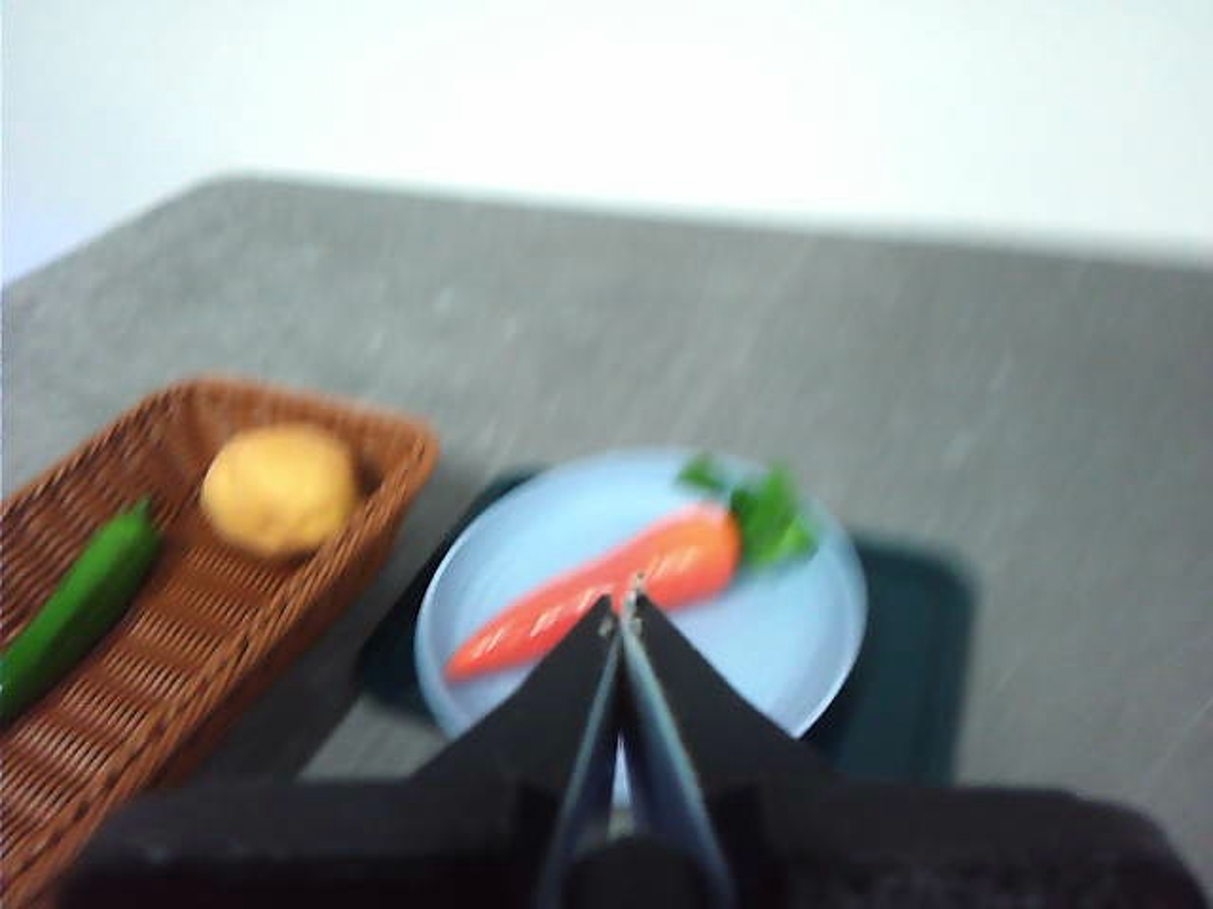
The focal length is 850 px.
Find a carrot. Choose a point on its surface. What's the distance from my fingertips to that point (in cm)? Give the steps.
Where the fingertips would meet: pixel (628, 657), depth ≈ 12.3 cm
Carrot: pixel (688, 553), depth ≈ 38.9 cm
Forward = object depth - fingertip depth = 38.9 - 12.3 = 26.6 cm
Right of the fingertips ≈ 3.0 cm
Down from the fingertips ≈ 1.7 cm
Distance = √(forward² + right² + down²) = √(26.6² + 3.0² + 1.7²) = 26.8 cm
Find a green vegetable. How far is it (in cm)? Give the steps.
Position in the image: (103, 578)
Edges: (54, 594), (103, 633)
Size in the image = √((103 - 54)² + (633 - 594)²) = 63 px
Actual size ≈ 2.8 cm
Depth = focal length · actual size / size in the image = 850 · 2.8 / 63 = 37.8 cm
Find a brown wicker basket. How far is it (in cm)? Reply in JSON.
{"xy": [220, 616], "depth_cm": 42.3}
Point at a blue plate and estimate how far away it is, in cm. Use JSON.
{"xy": [781, 633], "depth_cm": 38.8}
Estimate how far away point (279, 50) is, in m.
0.830
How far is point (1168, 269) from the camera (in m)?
0.619
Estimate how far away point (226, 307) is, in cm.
71.4
